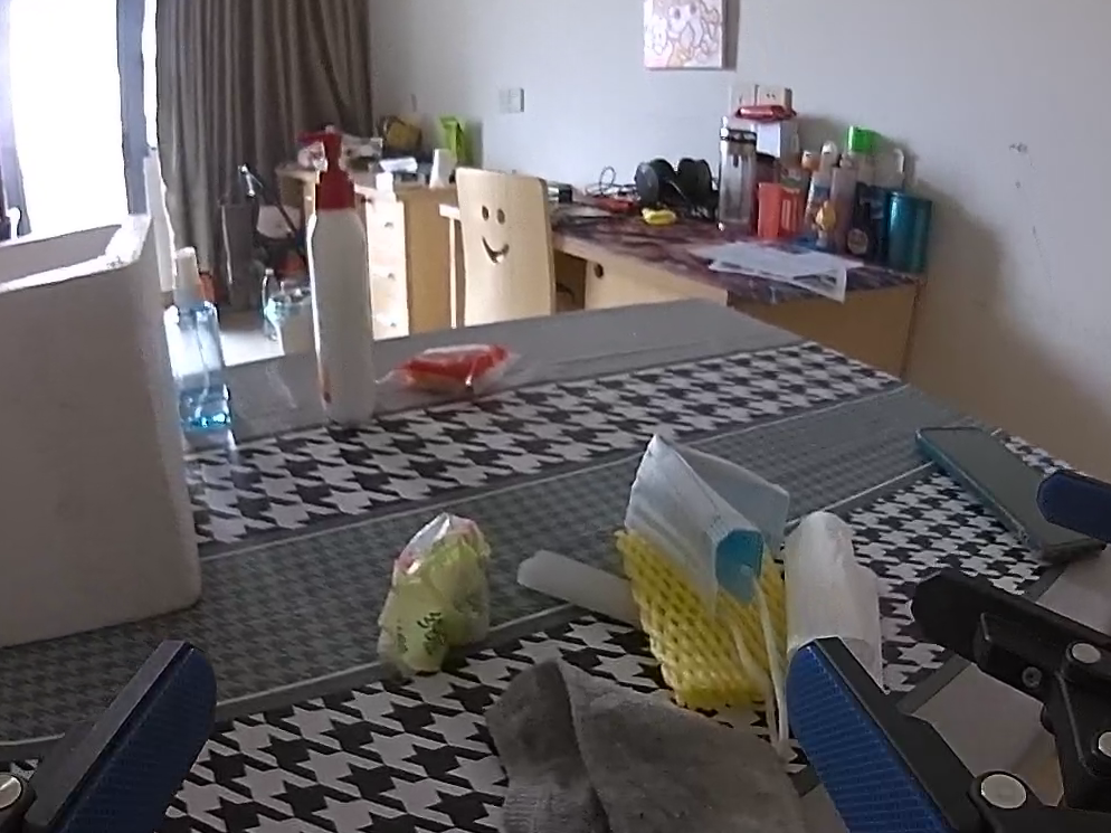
Question: To get the foam box seen at column 2, row 437 out of the picture by the longest sideways route, do I slide it left or right? Return JSON.
Answer: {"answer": "right"}

Question: Which way should a virtual pan shift the view, right or left, so that the foam box seen at column 2, row 437 drifts toward the edge? Return JSON.
Answer: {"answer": "right"}

